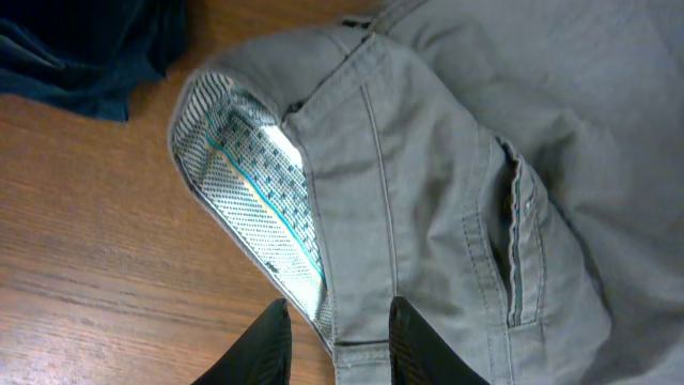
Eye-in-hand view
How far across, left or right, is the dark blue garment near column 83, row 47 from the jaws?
0.125 metres to the left
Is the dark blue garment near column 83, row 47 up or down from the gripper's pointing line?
up
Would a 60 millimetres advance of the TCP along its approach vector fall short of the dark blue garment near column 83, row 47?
yes
